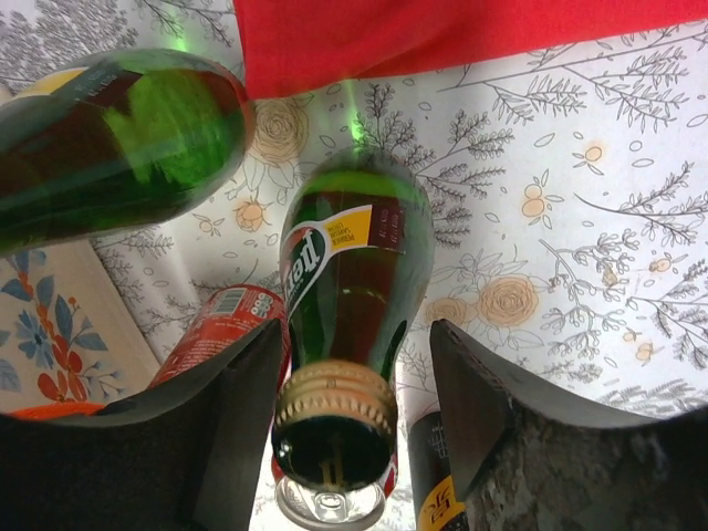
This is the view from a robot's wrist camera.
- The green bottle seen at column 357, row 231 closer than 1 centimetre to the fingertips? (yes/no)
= no
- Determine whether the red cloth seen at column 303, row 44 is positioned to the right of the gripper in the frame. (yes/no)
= no
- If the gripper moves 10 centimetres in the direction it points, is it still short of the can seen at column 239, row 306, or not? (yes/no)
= no
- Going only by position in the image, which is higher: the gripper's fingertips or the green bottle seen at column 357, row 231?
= the green bottle seen at column 357, row 231
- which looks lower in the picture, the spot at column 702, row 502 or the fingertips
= the spot at column 702, row 502
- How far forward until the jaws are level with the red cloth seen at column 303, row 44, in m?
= 0.138
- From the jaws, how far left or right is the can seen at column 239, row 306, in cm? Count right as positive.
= -6.9
